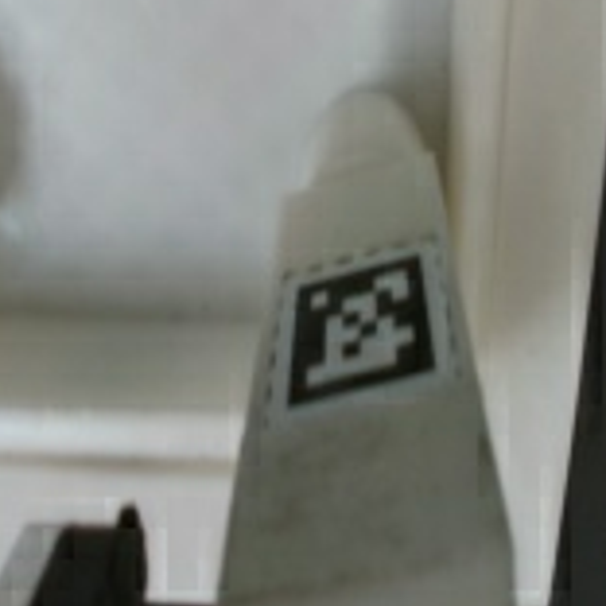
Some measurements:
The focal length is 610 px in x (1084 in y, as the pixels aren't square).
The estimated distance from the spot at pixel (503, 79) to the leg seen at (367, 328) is 0.047 meters.
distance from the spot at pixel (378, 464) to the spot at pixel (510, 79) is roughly 0.062 meters
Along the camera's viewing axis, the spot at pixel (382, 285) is 0.092 meters out.
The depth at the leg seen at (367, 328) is 0.087 meters.
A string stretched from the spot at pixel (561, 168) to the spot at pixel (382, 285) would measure 0.047 meters.
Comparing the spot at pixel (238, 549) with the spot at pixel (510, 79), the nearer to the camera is the spot at pixel (238, 549).
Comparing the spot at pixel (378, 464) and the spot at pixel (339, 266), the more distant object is the spot at pixel (339, 266).
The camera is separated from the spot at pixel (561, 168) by 0.116 meters.
